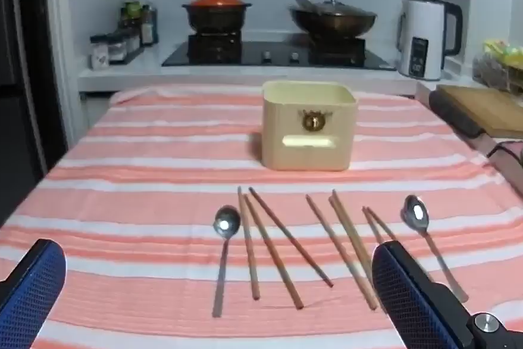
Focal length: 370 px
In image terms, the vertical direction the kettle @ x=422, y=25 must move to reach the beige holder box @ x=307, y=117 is down.
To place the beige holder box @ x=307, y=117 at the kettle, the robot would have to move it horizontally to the right in the image.
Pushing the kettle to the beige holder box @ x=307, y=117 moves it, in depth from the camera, closer
